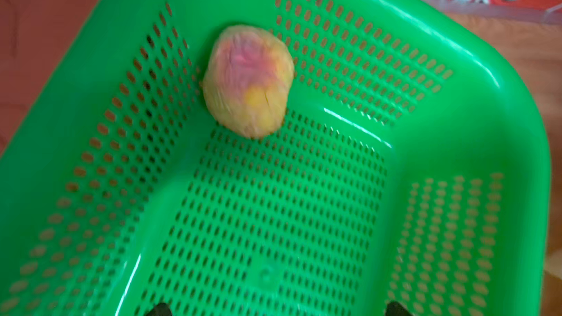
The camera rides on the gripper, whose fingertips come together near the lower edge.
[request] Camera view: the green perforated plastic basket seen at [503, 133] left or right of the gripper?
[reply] right
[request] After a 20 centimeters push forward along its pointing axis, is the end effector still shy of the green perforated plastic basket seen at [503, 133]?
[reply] nope
